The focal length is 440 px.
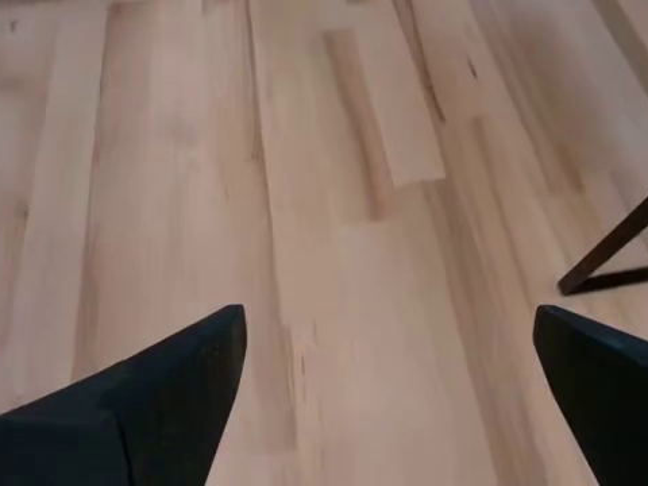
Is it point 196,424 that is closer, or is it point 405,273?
point 196,424

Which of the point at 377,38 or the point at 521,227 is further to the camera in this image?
the point at 377,38

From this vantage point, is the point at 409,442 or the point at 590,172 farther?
the point at 590,172

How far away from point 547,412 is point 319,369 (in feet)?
0.46

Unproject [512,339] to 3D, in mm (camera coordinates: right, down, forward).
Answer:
(120, 62, 271)

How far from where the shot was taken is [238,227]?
0.33 meters

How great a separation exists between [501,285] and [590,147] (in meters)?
0.14

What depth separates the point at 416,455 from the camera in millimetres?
250

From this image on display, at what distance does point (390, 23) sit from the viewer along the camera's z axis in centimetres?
39.8

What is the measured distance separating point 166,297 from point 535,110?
0.32m

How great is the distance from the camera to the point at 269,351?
0.28m

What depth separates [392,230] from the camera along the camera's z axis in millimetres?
312

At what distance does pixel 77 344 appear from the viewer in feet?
0.99

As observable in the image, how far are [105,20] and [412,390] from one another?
43.6cm

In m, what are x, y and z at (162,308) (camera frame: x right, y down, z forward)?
(-0.109, 0.045, 0.306)

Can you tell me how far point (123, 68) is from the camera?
40.7cm

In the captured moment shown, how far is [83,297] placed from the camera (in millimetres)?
316

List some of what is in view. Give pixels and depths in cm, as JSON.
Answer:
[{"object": "table", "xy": [331, 203], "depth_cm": 32.6}]
